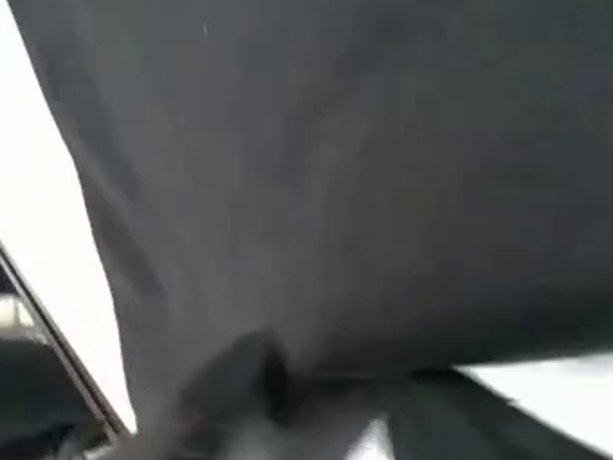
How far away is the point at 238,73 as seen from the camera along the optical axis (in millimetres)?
177

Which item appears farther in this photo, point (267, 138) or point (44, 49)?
point (44, 49)

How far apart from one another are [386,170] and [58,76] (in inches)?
6.69

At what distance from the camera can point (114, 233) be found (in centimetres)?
22.7

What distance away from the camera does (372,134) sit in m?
0.143

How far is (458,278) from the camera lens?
126 mm

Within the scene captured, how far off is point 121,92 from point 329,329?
0.434ft

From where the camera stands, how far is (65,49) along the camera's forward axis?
24.1 cm

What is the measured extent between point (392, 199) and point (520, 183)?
3.1cm

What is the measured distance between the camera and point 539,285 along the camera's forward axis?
11.5 cm

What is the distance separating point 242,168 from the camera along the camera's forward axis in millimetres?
181

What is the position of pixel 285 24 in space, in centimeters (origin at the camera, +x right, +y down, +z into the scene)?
(-0.6, -5.5, 16.0)

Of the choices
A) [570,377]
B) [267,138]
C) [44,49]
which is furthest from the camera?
[44,49]

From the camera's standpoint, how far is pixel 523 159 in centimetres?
11.7

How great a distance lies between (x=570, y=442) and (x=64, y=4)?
24.7 cm

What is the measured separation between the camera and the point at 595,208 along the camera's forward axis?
10.8 cm

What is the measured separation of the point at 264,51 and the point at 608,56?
0.302ft

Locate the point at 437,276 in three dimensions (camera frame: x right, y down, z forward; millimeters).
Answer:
(28, 10, 130)

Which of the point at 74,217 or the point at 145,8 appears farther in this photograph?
the point at 74,217

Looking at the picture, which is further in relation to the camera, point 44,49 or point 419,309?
point 44,49

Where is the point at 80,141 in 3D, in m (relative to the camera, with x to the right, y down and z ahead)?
(-0.093, -0.036, 0.236)

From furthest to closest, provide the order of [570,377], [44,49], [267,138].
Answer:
[44,49], [267,138], [570,377]

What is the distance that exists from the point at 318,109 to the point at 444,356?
0.071 meters
